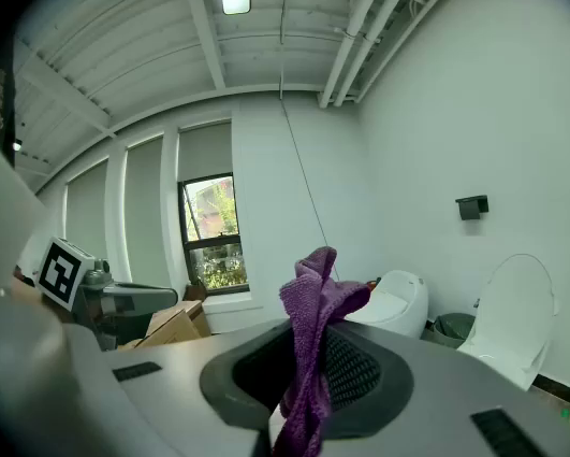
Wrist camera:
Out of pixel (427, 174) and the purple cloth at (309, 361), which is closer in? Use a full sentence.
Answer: Of pixel (427, 174) and the purple cloth at (309, 361), the camera is closer to the purple cloth at (309, 361).
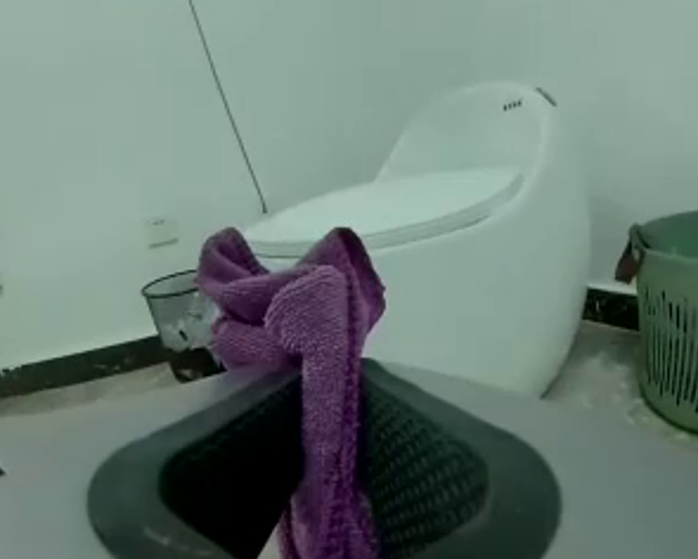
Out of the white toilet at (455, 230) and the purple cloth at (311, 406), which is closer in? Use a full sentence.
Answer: Of the white toilet at (455, 230) and the purple cloth at (311, 406), the camera is closer to the purple cloth.
